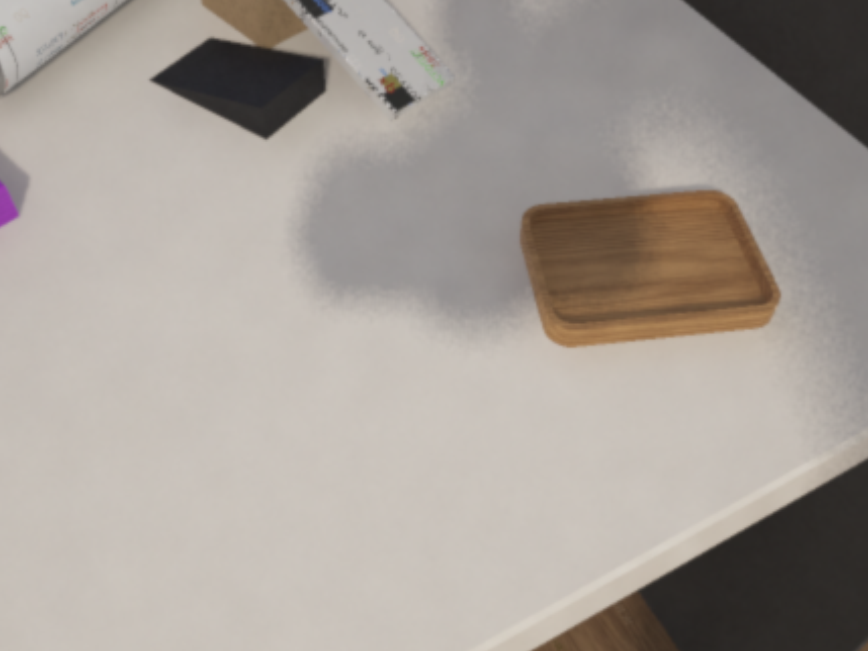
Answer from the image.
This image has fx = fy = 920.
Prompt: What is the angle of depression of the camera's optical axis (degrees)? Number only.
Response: 53

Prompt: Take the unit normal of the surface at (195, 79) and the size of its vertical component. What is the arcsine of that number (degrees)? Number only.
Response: 76

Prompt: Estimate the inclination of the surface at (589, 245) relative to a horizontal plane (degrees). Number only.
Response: 0

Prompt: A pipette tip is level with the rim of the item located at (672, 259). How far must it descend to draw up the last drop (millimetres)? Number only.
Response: 8

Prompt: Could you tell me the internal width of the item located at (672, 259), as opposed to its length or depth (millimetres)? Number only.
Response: 60

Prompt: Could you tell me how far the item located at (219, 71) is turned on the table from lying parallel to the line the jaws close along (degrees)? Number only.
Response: 33

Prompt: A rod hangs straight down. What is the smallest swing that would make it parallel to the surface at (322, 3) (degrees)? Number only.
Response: 69

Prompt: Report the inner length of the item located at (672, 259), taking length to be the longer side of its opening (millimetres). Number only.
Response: 86

